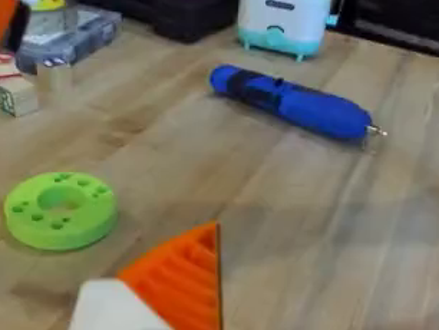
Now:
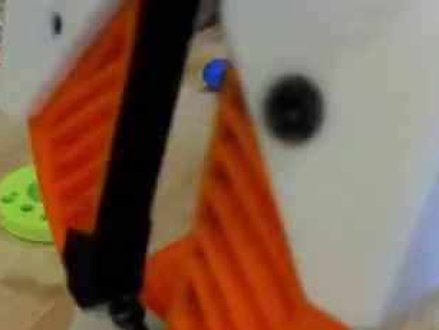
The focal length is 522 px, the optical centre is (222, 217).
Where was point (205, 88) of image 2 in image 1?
[211, 93]
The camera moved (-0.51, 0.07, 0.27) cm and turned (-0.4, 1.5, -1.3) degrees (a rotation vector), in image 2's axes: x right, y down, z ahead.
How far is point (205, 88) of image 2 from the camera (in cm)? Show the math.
In image 1: (211, 93)
Lens distortion: small
Without the rotation = (211, 93) rotated by (0.4, -1.5, 1.3) degrees = (200, 89)
Parallax in x = 200 - 205 = -5 px, too small to triangulate
Depth by eye ~ 66.6 cm
